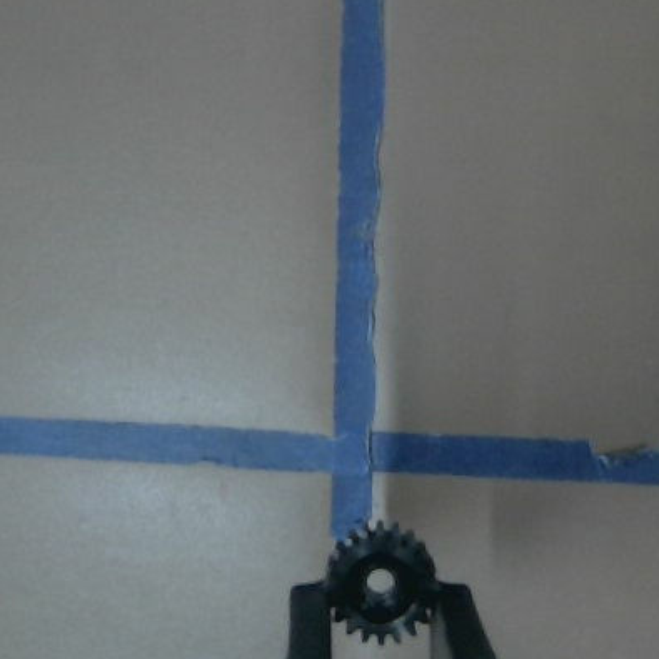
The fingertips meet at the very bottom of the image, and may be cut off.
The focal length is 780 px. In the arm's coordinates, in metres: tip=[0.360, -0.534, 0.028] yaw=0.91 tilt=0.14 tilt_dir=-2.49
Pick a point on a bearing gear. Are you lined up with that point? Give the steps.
Bearing gear: pixel (374, 589)
Spot straight below the gripper: (379, 633)
Gap right in the image ≈ 0.000 m
Gap up in the image ≈ 0.010 m
Image right, in the arm's axes = (cos(yaw), sin(yaw)) = (cos(0.91), sin(0.91)) = (0.614, 0.790)
Image up, in the arm's axes = (-sin(yaw), cos(yaw)) = (-0.790, 0.614)
Move = gap right × image right + gap up × image up = 0.000 × (0.614, 0.790) + 0.010 × (-0.790, 0.614) = (-0.008, 0.006) m
New position = tip + move = (0.360, -0.534) + (-0.008, 0.006) = (0.352, -0.528) m
Length of the move = √((-0.008)² + 0.006²) = 0.010 m
Lined up (within 0.02 m)? 0.010 < 0.02, so yes
